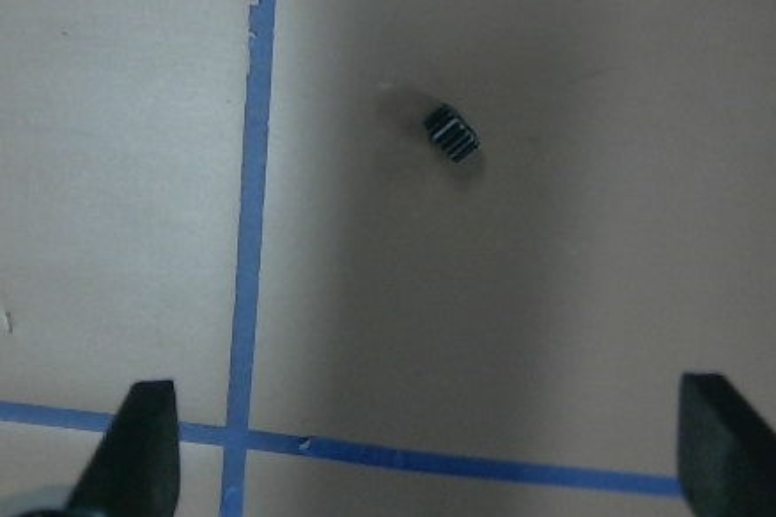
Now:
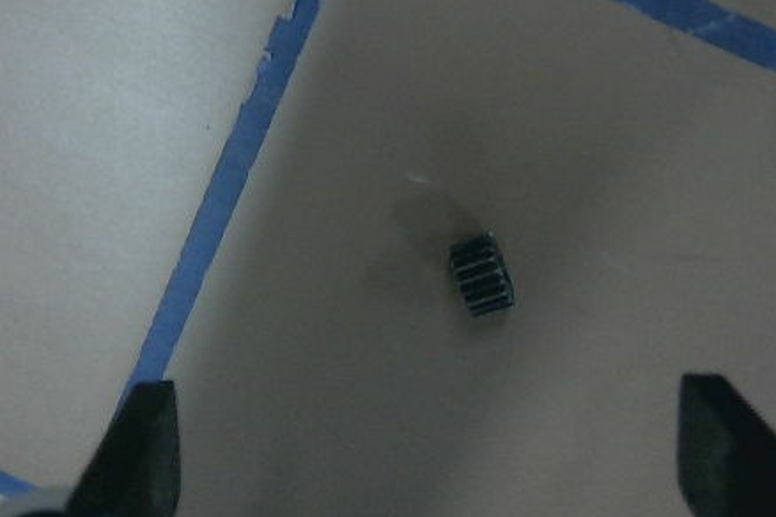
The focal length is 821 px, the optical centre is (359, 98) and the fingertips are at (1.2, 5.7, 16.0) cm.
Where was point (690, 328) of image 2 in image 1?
[616, 126]
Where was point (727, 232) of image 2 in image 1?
[613, 46]
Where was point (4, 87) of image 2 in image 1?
[79, 123]
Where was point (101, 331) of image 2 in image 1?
[203, 281]
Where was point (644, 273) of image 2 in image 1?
[566, 95]
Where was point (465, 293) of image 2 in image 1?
[446, 150]
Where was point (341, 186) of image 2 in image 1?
[334, 110]
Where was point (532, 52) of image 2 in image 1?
out of view
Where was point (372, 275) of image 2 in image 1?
[378, 167]
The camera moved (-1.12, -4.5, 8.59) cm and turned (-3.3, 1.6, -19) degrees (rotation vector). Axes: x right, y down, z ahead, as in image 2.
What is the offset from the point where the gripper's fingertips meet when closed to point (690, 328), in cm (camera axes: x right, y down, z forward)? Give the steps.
In image 1: (616, 126)
Lens distortion: small
With the camera's turn undone = (616, 126) rotated by (3.3, -1.6, 19) degrees = (576, 157)
Disparity in y = 157 - 328 = -171 px
Pixels from centre = 157 - 98 = 59 px
Depth = (focal length * move down - pixels from centre * move ahead) / disparity = (821 * (-4.5) - 59 * 8.59) / (-171) = (-3694.5 - 506.81) / (-171) = -4201.31 / (-171) = 24.6 cm
Right of the camera = (x - centre x) * depth / focal length = (690 - 359) * 24.6 / 821 = 9.9 cm
Down from the camera = (y - centre y) * depth / focal length = (328 - 98) * 24.6 / 821 = 6.9 cm
From the fingertips = (right, down, depth) - fingertips = (9.9, 6.9, 24.6) - (1.2, 5.7, 16.0) = (8.7, 1.2, 8.6) cm
Between the fingers? no
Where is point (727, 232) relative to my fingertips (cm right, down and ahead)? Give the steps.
In image 1: (613, 46)
Lens distortion: small
With the camera's turn undone = (613, 46) rotated by (3.3, -1.6, 19) degrees = (600, 81)
Disparity in y = 81 - 232 = -151 px
Pixels from centre = 81 - 98 = -17 px
Depth = (focal length * move down - pixels from centre * move ahead) / disparity = (821 * (-4.5) - (-17) * 8.59) / (-151) = (-3694.5 - (-146.03)) / (-151) = -3548.47 / (-151) = 23.5 cm
Right of the camera = (x - centre x) * depth / focal length = (727 - 359) * 23.5 / 821 = 10.5 cm
Down from the camera = (y - centre y) * depth / focal length = (232 - 98) * 23.5 / 821 = 3.8 cm
From the fingertips = (right, down, depth) - fingertips = (10.5, 3.8, 23.5) - (1.2, 5.7, 16.0) = (9.3, -1.9, 7.5) cm
Between the fingers? no
